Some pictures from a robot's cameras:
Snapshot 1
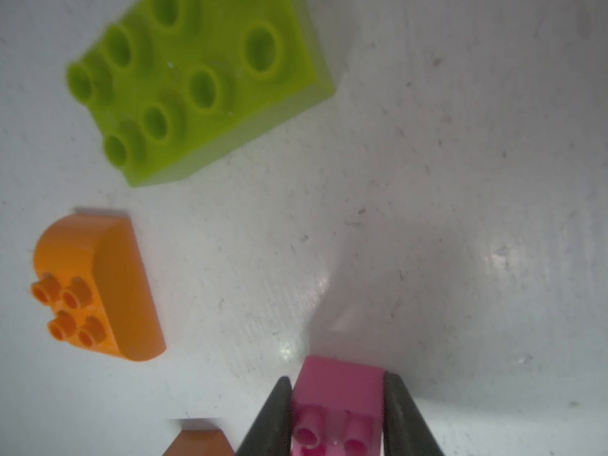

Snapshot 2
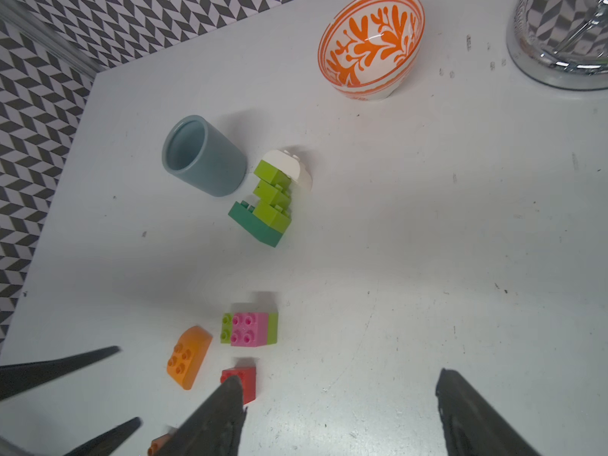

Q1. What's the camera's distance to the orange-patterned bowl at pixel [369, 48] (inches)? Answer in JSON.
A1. {"result_in": 12.3}

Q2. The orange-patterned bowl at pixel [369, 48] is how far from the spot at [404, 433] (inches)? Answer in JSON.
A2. {"result_in": 15.1}

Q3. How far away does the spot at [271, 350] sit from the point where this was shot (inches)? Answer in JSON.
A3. {"result_in": 10.9}

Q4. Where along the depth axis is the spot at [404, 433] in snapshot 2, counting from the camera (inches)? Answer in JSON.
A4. {"result_in": 8.2}

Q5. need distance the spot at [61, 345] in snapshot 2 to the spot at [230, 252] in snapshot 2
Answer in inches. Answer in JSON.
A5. {"result_in": 12.8}

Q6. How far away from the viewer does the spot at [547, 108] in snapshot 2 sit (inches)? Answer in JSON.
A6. {"result_in": 8.9}

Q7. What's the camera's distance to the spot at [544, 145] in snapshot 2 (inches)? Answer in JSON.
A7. {"result_in": 8.7}

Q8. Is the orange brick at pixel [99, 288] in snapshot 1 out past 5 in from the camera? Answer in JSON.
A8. {"result": false}

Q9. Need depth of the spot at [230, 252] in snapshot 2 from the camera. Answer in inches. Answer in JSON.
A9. {"result_in": 13.2}

